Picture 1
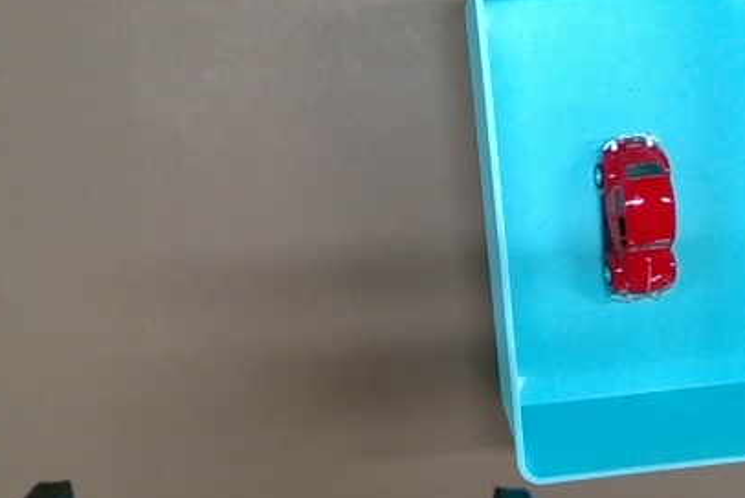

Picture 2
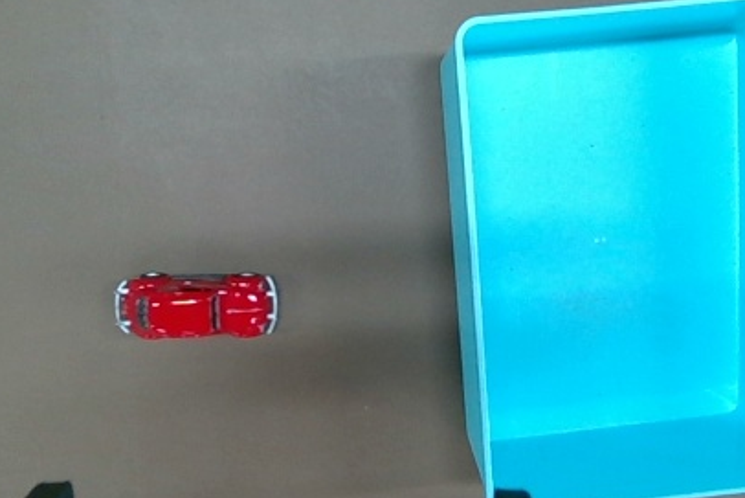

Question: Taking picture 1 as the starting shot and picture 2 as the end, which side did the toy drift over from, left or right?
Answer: right

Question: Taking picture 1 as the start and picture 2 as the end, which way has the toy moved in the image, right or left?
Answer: left

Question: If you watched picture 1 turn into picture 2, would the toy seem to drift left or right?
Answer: left

